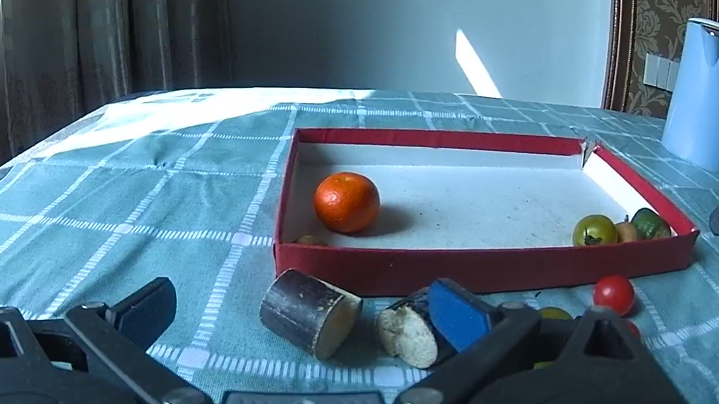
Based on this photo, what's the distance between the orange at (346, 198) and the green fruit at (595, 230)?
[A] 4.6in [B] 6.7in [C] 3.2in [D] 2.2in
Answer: [B] 6.7in
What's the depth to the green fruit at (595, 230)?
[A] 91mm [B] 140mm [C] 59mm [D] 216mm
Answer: [D] 216mm
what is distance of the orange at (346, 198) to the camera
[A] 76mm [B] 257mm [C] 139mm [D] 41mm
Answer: [B] 257mm
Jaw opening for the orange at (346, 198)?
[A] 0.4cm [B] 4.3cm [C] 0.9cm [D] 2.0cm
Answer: [B] 4.3cm
